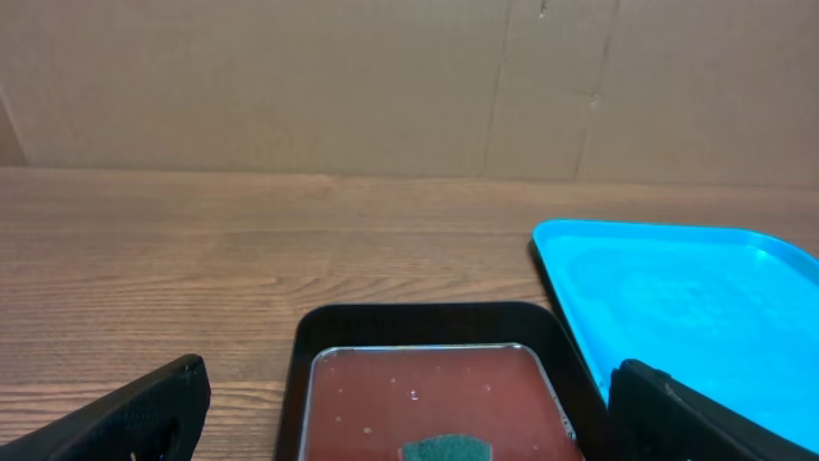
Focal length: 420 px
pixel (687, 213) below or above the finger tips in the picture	above
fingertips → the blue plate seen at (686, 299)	402 millimetres
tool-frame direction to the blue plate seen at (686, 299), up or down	down
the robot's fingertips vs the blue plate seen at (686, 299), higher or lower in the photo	lower
